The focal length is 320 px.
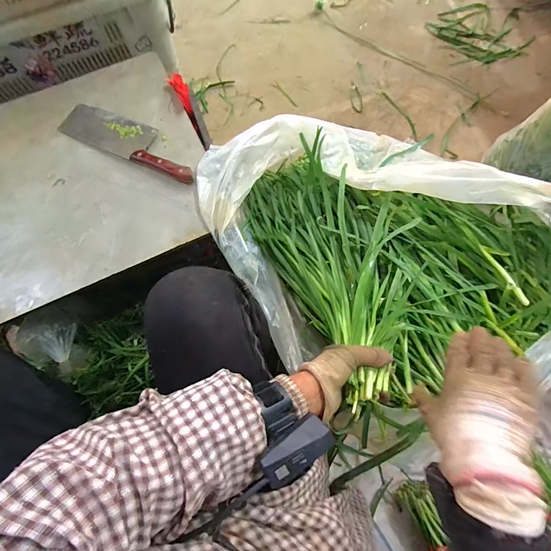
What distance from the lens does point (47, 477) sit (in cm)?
21.3

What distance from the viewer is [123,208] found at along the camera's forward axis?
54.9 cm

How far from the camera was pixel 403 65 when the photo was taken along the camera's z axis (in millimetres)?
1023

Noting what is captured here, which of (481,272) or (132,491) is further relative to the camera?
(481,272)

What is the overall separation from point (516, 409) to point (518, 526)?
9.6 cm

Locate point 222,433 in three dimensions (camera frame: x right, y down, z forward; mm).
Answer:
(-46, 136, 272)

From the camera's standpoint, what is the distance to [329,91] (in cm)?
100.4

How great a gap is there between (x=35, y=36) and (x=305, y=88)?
69.6cm

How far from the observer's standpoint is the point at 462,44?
1.052m

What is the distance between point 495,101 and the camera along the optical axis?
99.3cm

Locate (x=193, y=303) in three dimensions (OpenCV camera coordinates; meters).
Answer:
(-0.090, 0.031, 0.348)

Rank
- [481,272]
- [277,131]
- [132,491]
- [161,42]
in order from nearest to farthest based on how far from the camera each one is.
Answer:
[132,491] < [481,272] < [277,131] < [161,42]

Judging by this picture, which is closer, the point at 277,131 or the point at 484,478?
the point at 484,478

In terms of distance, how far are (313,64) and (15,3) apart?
77.3 centimetres

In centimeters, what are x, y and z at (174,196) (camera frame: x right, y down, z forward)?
(-17.4, -13.7, 54.7)

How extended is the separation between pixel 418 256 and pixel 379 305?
0.140 metres

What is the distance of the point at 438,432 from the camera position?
0.319m

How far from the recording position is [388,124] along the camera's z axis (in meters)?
0.970

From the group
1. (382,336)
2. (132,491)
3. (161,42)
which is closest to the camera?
(132,491)

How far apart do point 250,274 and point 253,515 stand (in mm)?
304

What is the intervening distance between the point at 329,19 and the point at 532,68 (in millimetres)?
679

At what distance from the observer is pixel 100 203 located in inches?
21.75
